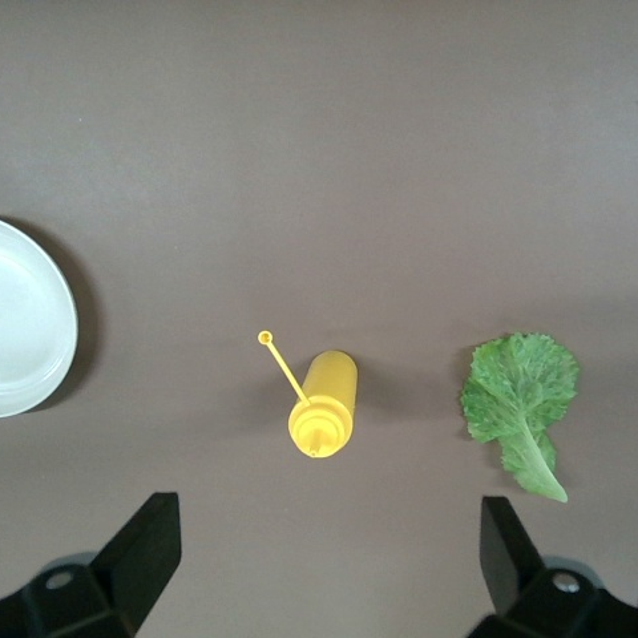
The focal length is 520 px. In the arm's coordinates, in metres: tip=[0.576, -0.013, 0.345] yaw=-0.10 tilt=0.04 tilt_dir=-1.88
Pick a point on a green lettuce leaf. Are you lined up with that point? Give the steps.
Green lettuce leaf: at (521, 394)
Spot straight below the gripper: (357, 326)
Gap right in the picture ≈ 0.157 m
Gap up in the picture ≈ -0.065 m
Picture right, in the arm's axes = (cos(yaw), sin(yaw)) = (cos(-0.10), sin(-0.10)) = (0.995, -0.100)
Picture up, in the arm's axes = (-sin(yaw), cos(yaw)) = (0.100, 0.995)
Move = gap right × picture right + gap up × picture up = 0.157 × (0.995, -0.100) + (-0.065) × (0.100, 0.995) = (0.150, -0.080) m
Goal = tip + move = (0.576, -0.013) + (0.150, -0.080) = (0.726, -0.093) m
Distance to move = √(0.150² + (-0.080)²) = 0.170 m
Lined up (within 0.02 m)? 0.170 ≥ 0.02, so no
